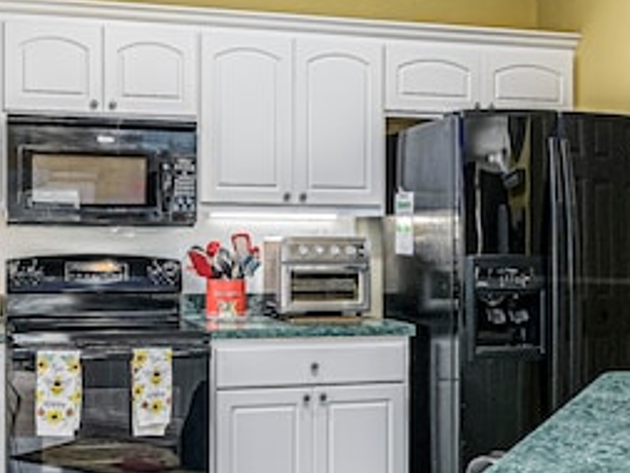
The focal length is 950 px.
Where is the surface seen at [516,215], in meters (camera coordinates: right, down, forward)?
(0.74, -0.08, 3.57)

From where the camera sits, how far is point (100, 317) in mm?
3652

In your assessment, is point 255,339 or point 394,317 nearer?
point 255,339

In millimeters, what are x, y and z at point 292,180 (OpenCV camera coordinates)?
(-97, -233, 3937)

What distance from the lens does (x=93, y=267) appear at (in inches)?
151

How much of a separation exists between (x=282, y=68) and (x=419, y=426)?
1559 mm

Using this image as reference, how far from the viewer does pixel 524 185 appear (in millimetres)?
3571

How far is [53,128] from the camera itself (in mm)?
3573

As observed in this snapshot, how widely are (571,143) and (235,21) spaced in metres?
1.40

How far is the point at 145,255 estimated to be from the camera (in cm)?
396

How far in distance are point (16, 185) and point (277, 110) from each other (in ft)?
3.60

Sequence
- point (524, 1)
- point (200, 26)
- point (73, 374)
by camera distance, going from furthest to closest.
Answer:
1. point (524, 1)
2. point (200, 26)
3. point (73, 374)

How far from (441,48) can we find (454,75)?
13cm

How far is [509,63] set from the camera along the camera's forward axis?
4240mm

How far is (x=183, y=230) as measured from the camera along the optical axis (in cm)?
405

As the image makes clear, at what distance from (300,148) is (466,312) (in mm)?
983

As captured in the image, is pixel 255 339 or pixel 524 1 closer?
pixel 255 339

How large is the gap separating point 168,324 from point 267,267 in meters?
0.63

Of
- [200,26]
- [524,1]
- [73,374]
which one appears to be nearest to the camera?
[73,374]

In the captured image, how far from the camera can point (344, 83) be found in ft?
13.1

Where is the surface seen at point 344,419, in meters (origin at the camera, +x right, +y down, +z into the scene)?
(0.11, 0.70, 3.64)

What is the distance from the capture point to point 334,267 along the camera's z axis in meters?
3.82

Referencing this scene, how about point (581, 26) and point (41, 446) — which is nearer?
point (41, 446)
